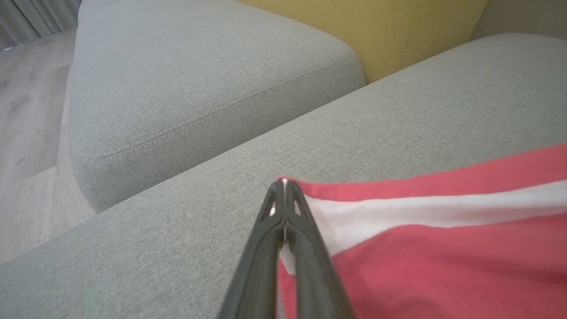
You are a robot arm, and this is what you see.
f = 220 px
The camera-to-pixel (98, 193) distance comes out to 0.29 m.
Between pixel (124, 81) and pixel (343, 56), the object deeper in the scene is pixel (343, 56).
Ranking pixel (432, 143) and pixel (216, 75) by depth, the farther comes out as pixel (216, 75).
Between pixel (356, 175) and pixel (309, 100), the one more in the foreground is pixel (356, 175).
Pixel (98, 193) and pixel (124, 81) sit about 0.19 m from each other.
